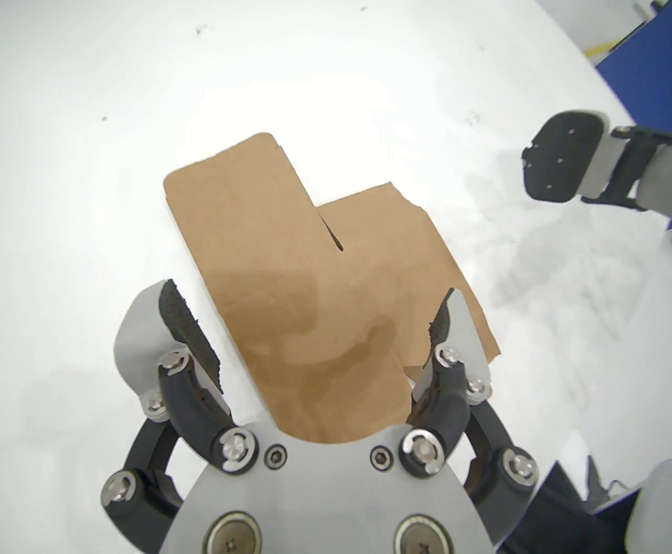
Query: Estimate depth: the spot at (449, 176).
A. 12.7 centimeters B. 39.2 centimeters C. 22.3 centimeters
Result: C
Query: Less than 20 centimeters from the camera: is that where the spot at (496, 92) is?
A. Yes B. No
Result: B
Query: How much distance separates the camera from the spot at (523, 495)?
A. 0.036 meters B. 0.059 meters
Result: B
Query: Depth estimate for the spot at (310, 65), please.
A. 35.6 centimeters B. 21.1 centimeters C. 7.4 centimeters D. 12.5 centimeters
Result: B
